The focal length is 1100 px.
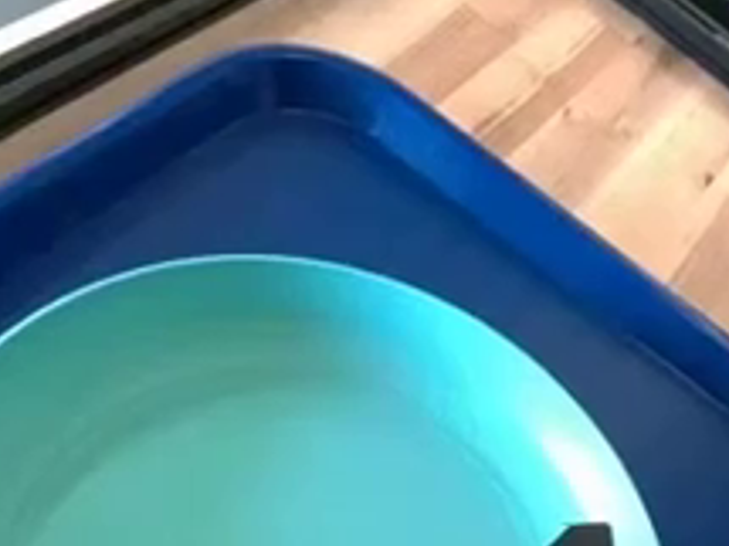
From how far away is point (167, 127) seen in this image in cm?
48.5

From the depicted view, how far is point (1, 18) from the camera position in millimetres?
1757

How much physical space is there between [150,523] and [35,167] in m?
0.14

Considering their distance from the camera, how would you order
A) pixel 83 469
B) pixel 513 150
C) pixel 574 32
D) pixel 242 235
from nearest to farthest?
pixel 83 469
pixel 242 235
pixel 513 150
pixel 574 32

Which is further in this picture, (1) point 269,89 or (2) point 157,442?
(1) point 269,89

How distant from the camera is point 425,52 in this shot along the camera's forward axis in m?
0.60

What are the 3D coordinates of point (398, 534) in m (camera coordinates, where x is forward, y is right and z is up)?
(0.402, 0.013, -0.096)

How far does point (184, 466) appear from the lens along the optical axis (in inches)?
15.60

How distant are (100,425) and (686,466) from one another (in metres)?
0.25

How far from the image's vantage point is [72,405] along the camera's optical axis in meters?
0.39

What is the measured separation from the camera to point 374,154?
53.7 cm

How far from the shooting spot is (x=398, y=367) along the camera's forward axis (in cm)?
44.0

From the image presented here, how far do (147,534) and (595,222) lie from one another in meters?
0.29

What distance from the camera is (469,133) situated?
0.57m

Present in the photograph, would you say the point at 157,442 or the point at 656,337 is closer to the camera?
the point at 157,442

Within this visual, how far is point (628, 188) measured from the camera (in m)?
0.59

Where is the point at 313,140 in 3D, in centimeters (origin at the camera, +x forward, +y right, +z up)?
(53.0, -2.0, 6.0)

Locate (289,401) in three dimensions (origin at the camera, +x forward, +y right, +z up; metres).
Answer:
(0.425, -0.026, -0.049)

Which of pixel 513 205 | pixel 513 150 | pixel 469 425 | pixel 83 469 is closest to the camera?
pixel 83 469

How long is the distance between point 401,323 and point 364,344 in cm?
1.6

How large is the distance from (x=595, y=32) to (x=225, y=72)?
10.24 inches

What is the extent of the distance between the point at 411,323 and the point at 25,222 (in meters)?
0.14

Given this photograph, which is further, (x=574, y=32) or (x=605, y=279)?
(x=574, y=32)
